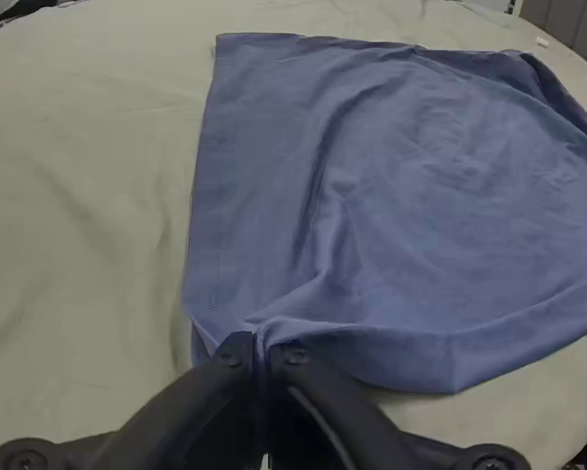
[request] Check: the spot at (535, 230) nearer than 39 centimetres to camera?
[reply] Yes.
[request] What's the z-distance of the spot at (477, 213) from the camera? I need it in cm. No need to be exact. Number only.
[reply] 24
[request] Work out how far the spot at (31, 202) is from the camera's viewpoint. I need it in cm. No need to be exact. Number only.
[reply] 21
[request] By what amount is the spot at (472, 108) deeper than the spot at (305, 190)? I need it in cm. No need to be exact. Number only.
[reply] 10
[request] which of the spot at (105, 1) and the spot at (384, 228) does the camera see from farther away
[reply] spot at (105, 1)
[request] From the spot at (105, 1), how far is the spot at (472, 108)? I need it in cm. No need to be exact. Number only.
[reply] 95
